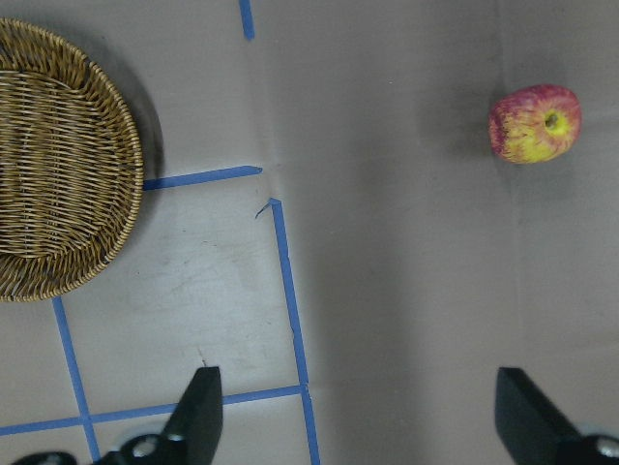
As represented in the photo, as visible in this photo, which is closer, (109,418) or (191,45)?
(191,45)

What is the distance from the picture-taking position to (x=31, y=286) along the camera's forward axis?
1.396 ft

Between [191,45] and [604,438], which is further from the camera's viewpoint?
[191,45]

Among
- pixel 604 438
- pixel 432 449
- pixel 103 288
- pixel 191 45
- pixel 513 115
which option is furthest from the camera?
pixel 432 449

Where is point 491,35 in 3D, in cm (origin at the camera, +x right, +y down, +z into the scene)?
(16.4, -18.6, 42.6)

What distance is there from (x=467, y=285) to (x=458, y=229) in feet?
0.201

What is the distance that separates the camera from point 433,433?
50.2cm

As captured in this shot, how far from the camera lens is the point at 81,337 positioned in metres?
0.467

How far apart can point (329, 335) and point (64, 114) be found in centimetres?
33.7

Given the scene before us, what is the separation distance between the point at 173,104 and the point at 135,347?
251mm

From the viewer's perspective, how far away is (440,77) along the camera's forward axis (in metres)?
0.431

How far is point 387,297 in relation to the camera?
1.544 ft

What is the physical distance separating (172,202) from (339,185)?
0.544ft

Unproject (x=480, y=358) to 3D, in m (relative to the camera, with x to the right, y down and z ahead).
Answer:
(0.176, 0.137, 0.489)

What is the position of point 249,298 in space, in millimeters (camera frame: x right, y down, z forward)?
(-71, 68, 466)

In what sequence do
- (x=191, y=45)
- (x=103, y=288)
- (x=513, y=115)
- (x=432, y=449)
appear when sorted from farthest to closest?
(x=432, y=449) > (x=103, y=288) > (x=191, y=45) > (x=513, y=115)

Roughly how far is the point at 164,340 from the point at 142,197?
0.493 ft

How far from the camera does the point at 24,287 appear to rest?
16.73 inches

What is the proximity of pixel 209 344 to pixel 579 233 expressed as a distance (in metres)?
0.402

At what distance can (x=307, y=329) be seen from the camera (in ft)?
1.553

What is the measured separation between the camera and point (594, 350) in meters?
0.494

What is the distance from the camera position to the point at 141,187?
39.8 cm
